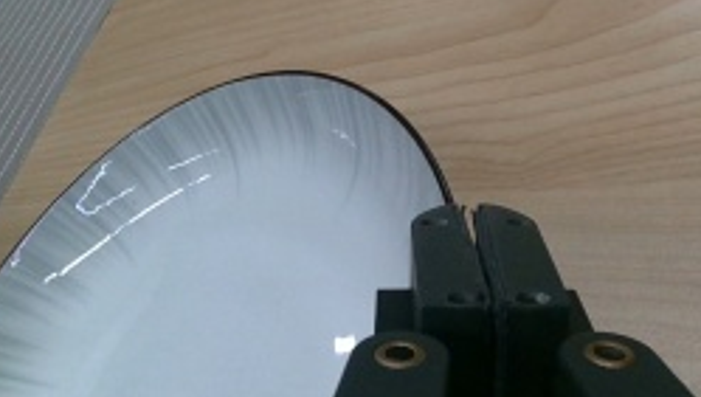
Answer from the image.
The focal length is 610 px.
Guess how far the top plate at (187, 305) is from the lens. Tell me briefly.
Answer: It's 7.8 in away.
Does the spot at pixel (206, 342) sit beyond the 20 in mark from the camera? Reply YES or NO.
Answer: NO
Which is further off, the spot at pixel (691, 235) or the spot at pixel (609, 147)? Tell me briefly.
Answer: It would be the spot at pixel (609, 147).
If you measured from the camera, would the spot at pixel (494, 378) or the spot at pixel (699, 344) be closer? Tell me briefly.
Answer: The spot at pixel (494, 378) is closest.
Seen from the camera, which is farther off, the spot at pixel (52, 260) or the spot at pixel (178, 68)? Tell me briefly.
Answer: I'd go with the spot at pixel (178, 68).
